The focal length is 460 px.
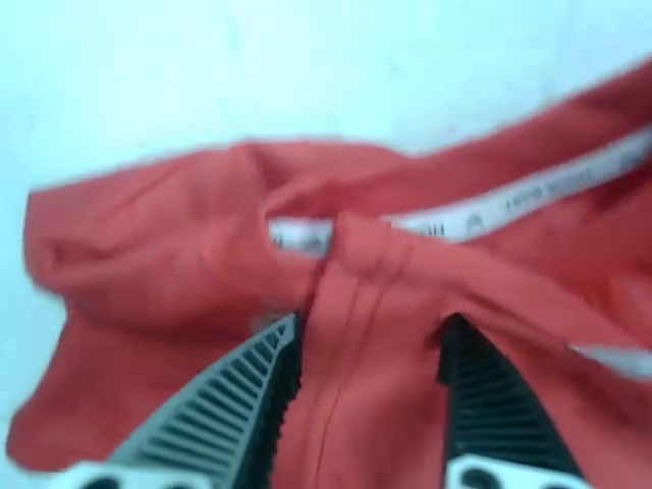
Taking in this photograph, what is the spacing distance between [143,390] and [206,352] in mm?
28

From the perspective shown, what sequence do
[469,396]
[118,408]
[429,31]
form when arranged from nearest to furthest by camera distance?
[469,396]
[429,31]
[118,408]

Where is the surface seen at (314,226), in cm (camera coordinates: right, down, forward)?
(-0.4, -0.6, 14.4)

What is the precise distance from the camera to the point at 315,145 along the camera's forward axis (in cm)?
14.2

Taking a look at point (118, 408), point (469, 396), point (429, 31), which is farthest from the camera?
point (118, 408)

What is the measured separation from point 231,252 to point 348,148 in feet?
0.159

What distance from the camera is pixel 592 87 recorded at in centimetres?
13.6

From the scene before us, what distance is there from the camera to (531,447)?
0.081 m

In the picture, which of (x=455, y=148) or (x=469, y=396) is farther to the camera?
(x=455, y=148)

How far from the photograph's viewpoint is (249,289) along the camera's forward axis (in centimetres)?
14.3

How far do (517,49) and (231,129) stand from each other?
8.9cm

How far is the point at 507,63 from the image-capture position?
137 millimetres

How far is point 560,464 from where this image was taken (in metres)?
0.077

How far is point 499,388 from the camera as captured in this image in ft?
0.317

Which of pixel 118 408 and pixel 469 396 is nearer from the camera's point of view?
pixel 469 396

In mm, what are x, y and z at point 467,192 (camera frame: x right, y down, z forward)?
(43, -16, 143)

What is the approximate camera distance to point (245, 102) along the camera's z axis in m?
0.144

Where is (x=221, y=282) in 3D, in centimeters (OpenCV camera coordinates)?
(-3.3, 1.2, 14.2)

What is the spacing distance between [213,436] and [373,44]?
0.372ft

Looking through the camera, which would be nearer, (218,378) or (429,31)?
(218,378)

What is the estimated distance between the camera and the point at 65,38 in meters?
0.139

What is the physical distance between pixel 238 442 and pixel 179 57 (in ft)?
0.367

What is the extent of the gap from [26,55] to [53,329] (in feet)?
0.307
